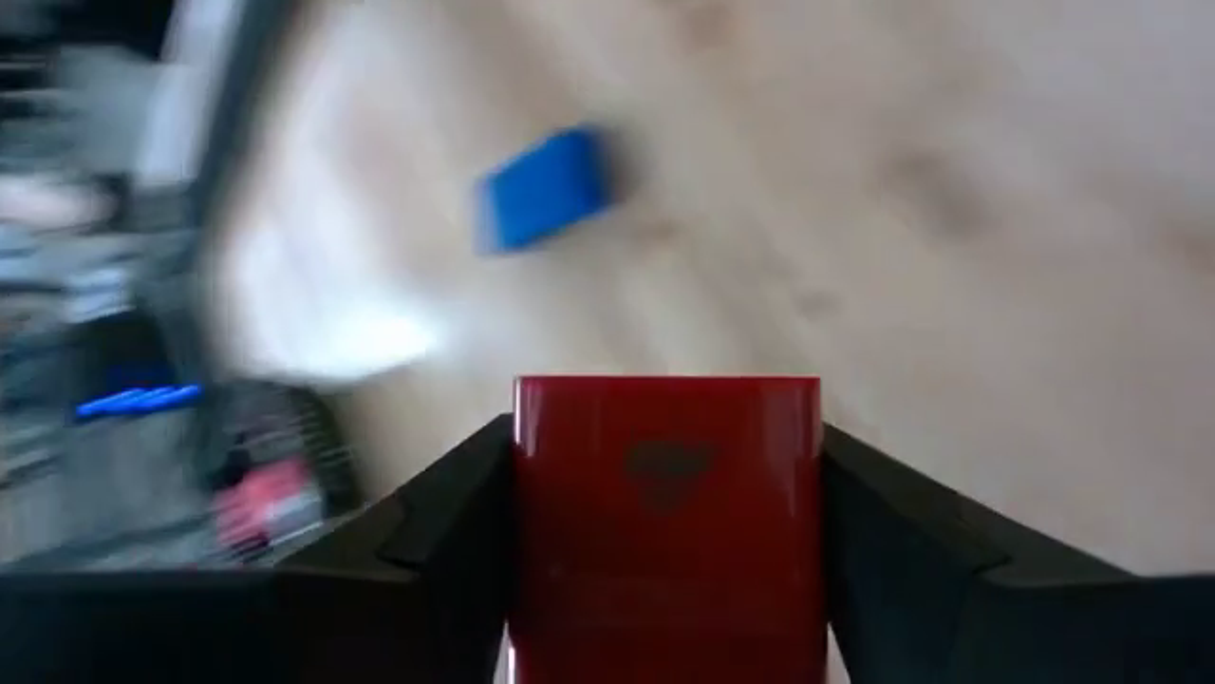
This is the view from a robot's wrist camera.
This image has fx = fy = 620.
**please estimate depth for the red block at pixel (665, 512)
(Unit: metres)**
0.081 m

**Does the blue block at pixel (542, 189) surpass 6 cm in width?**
No

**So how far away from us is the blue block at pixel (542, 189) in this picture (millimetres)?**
247 mm

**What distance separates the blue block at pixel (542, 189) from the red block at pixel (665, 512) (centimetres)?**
19.0 cm

